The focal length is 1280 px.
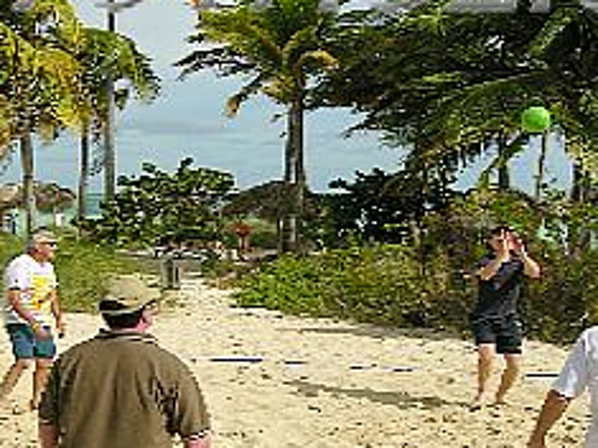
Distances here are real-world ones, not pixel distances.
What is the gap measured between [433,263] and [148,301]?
8959 millimetres

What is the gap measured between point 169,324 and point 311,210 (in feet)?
34.5

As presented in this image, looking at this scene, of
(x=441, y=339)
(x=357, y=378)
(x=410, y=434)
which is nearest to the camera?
(x=410, y=434)

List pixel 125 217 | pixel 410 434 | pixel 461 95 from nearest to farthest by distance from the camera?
1. pixel 410 434
2. pixel 461 95
3. pixel 125 217

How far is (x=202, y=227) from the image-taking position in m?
21.2

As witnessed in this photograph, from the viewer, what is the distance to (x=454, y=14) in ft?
63.5

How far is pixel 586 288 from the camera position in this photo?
12385mm

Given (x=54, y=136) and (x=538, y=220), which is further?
(x=54, y=136)

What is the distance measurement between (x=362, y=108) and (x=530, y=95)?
432 centimetres

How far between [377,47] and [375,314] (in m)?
7.72

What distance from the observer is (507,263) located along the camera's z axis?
331 inches

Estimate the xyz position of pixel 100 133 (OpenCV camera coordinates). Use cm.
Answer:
(-426, -193, 2731)

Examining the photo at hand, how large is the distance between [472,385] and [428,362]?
3.57ft

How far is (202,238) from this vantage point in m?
21.0

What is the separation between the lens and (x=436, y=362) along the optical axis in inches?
426

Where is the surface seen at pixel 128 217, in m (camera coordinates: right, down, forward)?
(-2.93, -0.11, 21.84)

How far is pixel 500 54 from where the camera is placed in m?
20.1

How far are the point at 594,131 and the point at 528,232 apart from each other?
559cm

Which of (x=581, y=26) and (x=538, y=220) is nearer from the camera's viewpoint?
(x=538, y=220)

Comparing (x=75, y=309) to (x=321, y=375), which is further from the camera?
(x=75, y=309)

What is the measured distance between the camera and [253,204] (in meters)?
23.8

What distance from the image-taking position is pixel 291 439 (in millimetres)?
8004

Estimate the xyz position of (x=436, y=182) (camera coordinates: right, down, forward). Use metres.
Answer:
(2.21, -0.67, 20.89)
